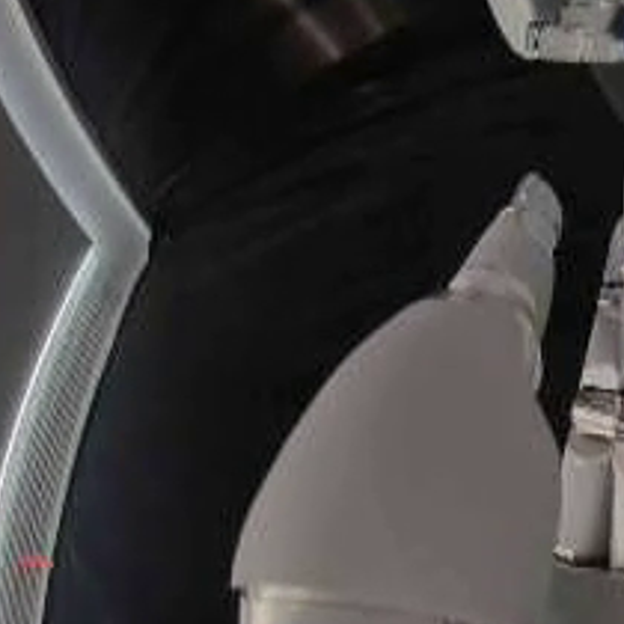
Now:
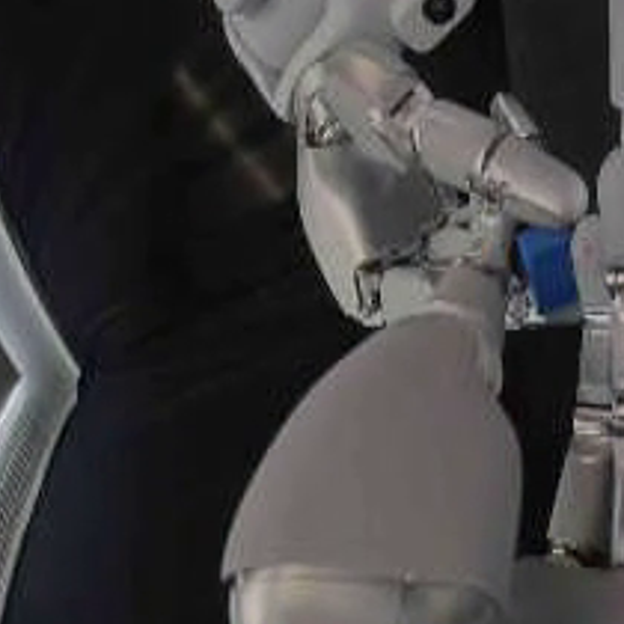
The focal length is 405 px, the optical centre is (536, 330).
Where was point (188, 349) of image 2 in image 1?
[255, 198]
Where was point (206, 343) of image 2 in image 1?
[272, 191]
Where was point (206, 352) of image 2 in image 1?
[273, 199]
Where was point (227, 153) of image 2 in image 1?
[290, 7]
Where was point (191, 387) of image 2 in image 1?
[258, 232]
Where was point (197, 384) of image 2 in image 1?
[264, 229]
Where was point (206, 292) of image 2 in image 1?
[272, 144]
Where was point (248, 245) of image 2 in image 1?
[313, 95]
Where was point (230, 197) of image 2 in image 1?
[294, 50]
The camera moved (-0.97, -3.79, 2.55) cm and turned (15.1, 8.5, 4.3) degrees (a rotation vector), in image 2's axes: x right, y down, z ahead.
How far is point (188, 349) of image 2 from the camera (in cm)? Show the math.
Same point in image 1: (255, 198)
Lens distortion: too large to triangulate
Depth ≈ 102.2 cm
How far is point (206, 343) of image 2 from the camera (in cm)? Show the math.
Same point in image 1: (272, 191)
Lens distortion: too large to triangulate
Depth ≈ 104.1 cm
